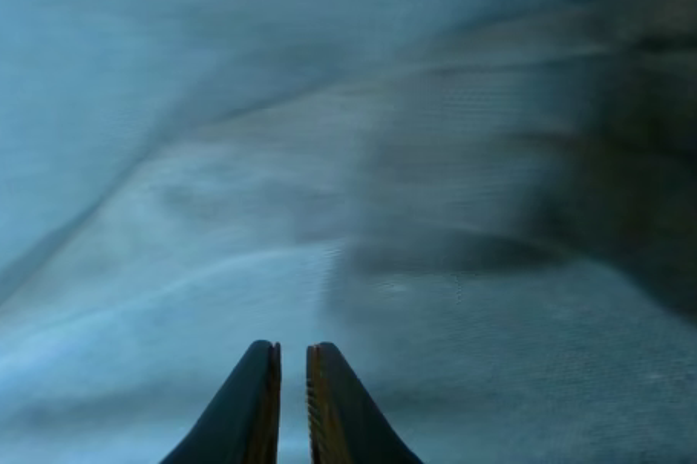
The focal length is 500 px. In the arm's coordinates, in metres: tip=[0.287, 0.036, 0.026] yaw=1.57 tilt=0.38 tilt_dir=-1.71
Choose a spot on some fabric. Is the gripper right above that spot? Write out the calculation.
Fabric: pixel (195, 132)
Spot straight below the gripper: (347, 270)
Gap right in the picture ≈ -0.044 m
Gap up in the picture ≈ 0.031 m
Picture right, in the arm's axes = (cos(yaw), sin(yaw)) = (cos(1.57), sin(1.57)) = (0.001, 1.000)
Picture up, in the arm's axes = (-sin(yaw), cos(yaw)) = (-1.000, 0.001)
Move = gap right × picture right + gap up × picture up = -0.044 × (0.001, 1.000) + 0.031 × (-1.000, 0.001) = (-0.031, -0.044) m
Goal = tip + move = (0.287, 0.036) + (-0.031, -0.044) = (0.256, -0.008) m
Length of the move = √((-0.031)² + (-0.044)²) = 0.054 m
Lined up (within 0.02 m)? 0.054 ≥ 0.02, so no
